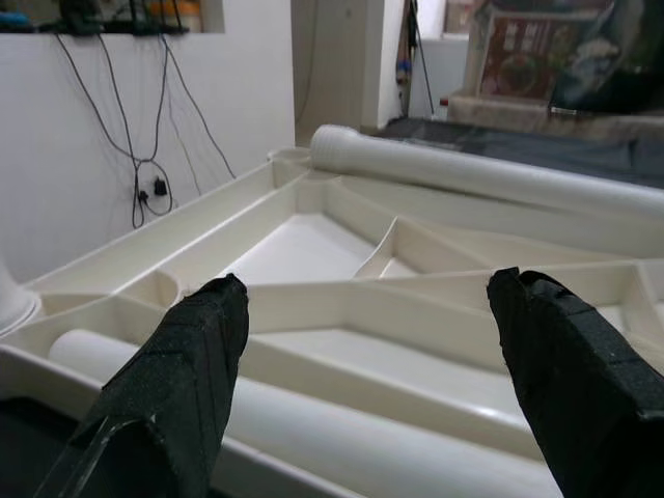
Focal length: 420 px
Q: The point at (546, 26): less than 2000 mm from camera?
A: Yep.
Q: So how far away from us is the point at (392, 434) in this picture? [mm] A rough figure will do.
A: Around 153 mm.
Q: farther from camera: the point at (135, 389) or the point at (361, 421)?
A: The point at (361, 421).
Q: Say the depth of the point at (570, 404). [mm] A rough figure will do.
A: Around 71 mm.
Q: i need the depth for the point at (581, 199)
[mm] A rough figure will do.
A: Around 314 mm.
Q: How far off is the point at (604, 232) from whoever took this picture? [mm] A rough figure will do.
A: Around 306 mm.
